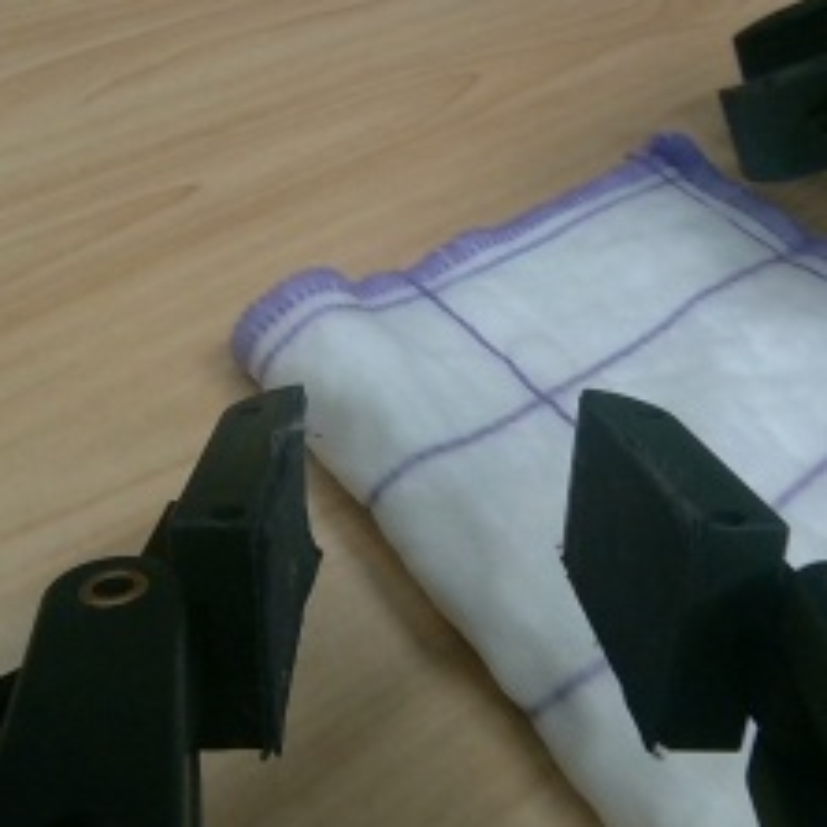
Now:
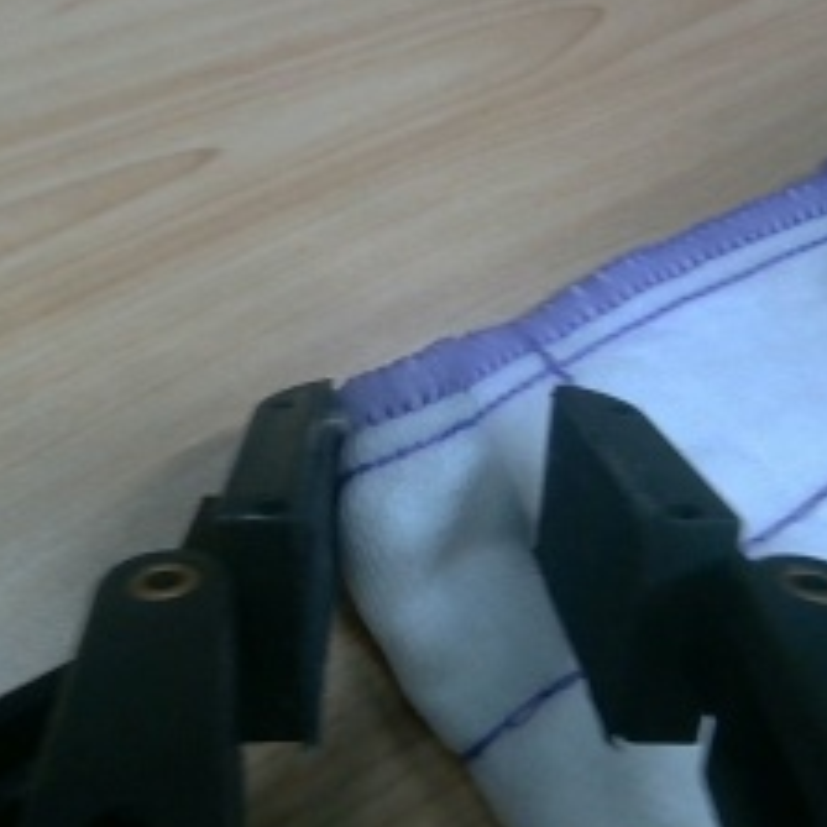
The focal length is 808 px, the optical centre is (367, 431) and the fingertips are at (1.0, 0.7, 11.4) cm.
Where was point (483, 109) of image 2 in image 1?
[387, 148]
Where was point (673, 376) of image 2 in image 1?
[506, 297]
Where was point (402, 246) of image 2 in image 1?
[327, 239]
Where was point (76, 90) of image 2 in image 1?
[98, 153]
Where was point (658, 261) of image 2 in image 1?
[499, 231]
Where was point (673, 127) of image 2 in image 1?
[525, 153]
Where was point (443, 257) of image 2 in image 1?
[355, 244]
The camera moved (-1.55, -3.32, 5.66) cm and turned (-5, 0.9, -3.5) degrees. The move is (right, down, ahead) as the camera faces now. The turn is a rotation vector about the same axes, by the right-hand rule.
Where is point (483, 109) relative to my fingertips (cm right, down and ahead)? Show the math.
Same point in image 1: (387, 148)
Lens distortion: small
With the camera's turn undone = (387, 148) rotated by (5, -0.9, 3.5) degrees = (395, 68)
Disparity in x = 395 - 483 = -88 px
Pixels from centre = 395 - 367 = 28 px
Depth = (focal length * move right - pixels from centre * move ahead) / disparity = (808 * (-1.55) - 28 * 5.66) / (-88) = (-1252.4 - 158.48) / (-88) = -1410.88 / (-88) = 16.0 cm
Right of the camera = (x - centre x) * depth / focal length = (483 - 367) * 16.0 / 808 = 2.3 cm
Down from the camera = (y - centre y) * depth / focal length = (109 - 431) * 16.0 / 808 = -6.4 cm
From the fingertips = (right, down, depth) - fingertips = (2.3, -6.4, 16.0) - (1.0, 0.7, 11.4) = (1.3, -7.1, 4.6) cm
Between the fingers? no
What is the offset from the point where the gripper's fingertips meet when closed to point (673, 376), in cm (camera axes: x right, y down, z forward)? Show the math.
Same point in image 1: (506, 297)
Lens distortion: small
With the camera's turn undone = (506, 297) rotated by (5, -0.9, 3.5) degrees = (506, 232)
Disparity in x = 506 - 673 = -167 px
Pixels from centre = 506 - 367 = 139 px
Depth = (focal length * move right - pixels from centre * move ahead) / disparity = (808 * (-1.55) - 139 * 5.66) / (-167) = (-1252.4 - 786.74) / (-167) = -2039.14 / (-167) = 12.2 cm
Right of the camera = (x - centre x) * depth / focal length = (673 - 367) * 12.2 / 808 = 4.6 cm
Down from the camera = (y - centre y) * depth / focal length = (376 - 431) * 12.2 / 808 = -0.8 cm
From the fingertips = (right, down, depth) - fingertips = (4.6, -0.8, 12.2) - (1.0, 0.7, 11.4) = (3.6, -1.5, 0.8) cm
Between the fingers? maybe
